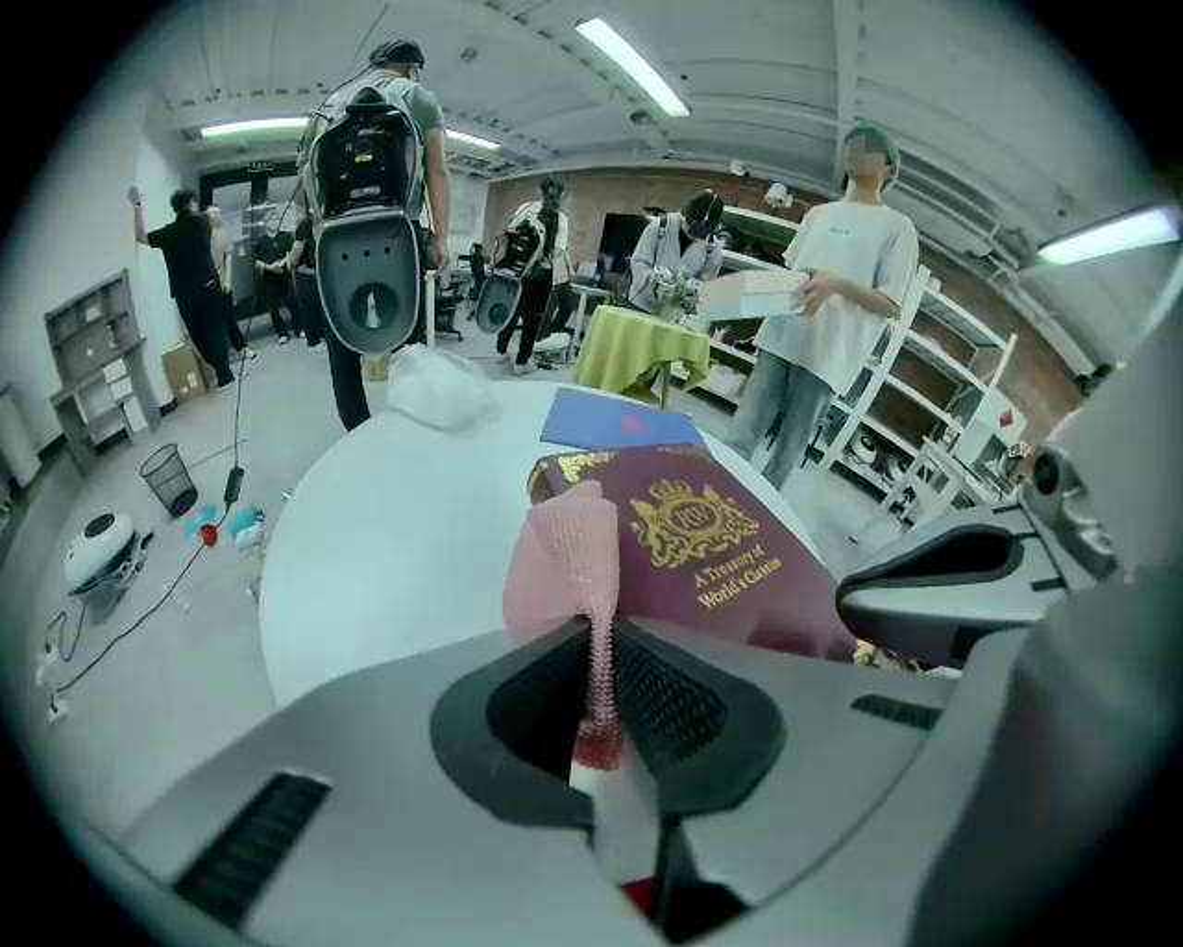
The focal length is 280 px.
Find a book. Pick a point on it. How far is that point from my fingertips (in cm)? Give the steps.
Where the fingertips would meet: pixel (616, 607), depth ~ 11.0 cm
Book: pixel (594, 422), depth ~ 33.5 cm
Forward = object depth - fingertip depth = 33.5 - 11.0 = 22.5 cm
Right of the fingertips ~ -1.2 cm
Down from the fingertips ~ -12.2 cm
Total distance = sqrt(forward**2 + right**2 + down**2) = sqrt(22.5**2 + (-1.2)**2 + (-12.2)**2) = 25.6 cm
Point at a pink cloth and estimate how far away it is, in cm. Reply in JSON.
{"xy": [564, 570], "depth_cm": 10.8}
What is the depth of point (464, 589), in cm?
15.1
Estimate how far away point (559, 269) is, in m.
1.847
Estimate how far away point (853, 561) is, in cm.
127.3
